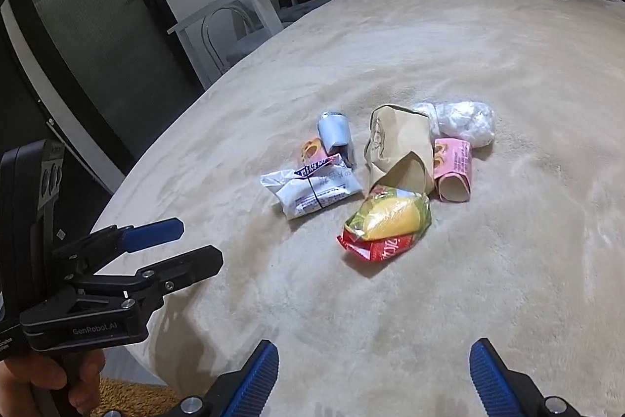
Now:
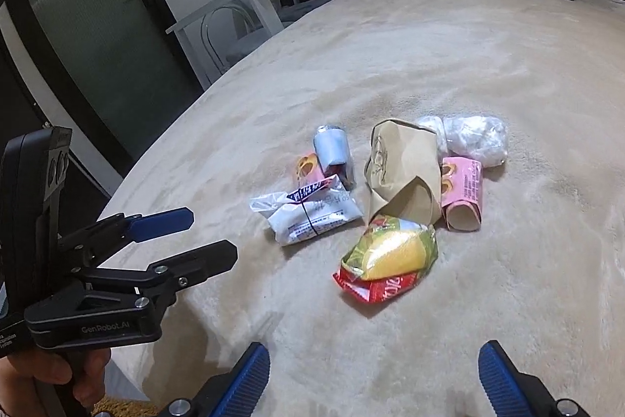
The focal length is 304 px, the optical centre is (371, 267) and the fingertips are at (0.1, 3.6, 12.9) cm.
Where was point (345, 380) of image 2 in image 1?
[348, 337]
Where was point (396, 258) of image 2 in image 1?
[394, 222]
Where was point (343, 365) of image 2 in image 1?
[346, 323]
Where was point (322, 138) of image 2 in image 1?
[325, 123]
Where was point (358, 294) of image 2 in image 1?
[360, 254]
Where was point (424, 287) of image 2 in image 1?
[419, 248]
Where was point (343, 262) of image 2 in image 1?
[346, 225]
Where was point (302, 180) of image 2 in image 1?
[307, 161]
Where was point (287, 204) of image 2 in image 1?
[294, 179]
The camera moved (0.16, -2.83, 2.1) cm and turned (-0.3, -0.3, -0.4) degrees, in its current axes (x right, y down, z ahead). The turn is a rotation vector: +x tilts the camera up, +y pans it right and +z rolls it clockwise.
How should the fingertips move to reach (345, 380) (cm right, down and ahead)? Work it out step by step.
In image 1: (348, 337)
Lens distortion: too large to triangulate
Depth ≈ 20.0 cm
Right of the camera ≈ -1.8 cm
Down from the camera ≈ 7.8 cm
Offset = (right, down, depth) − fingertips = (-1.8, 7.8, 20.0) − (0.1, 3.6, 12.9) = (-1.9, 4.2, 7.1) cm
Is that point where the fingertips would close? no
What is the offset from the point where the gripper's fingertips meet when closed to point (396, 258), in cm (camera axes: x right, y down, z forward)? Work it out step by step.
In image 1: (394, 222)
Lens distortion: small
With the camera's turn undone = (394, 222) rotated by (0.3, 0.3, 0.4) degrees = (396, 221)
Disparity in y = 221 − 258 = -37 px
Pixels from centre = 221 − 267 = -46 px
Depth = (focal length × move down − pixels from centre × move ahead) / disparity = (304 × (-2.83) − (-46) × 2.1) / (-37) = (-860.32 − (-96.6)) / (-37) = -763.72 / (-37) = 20.6 cm
Right of the camera = (x − centre x) × depth / focal length = (396 − 371) × 20.6 / 304 = 1.7 cm
Down from the camera = (y − centre y) × depth / focal length = (258 − 267) × 20.6 / 304 = -0.6 cm
Offset = (right, down, depth) − fingertips = (1.7, -0.6, 20.6) − (0.1, 3.6, 12.9) = (1.6, -4.2, 7.7) cm
Is that point where the fingertips would close? no
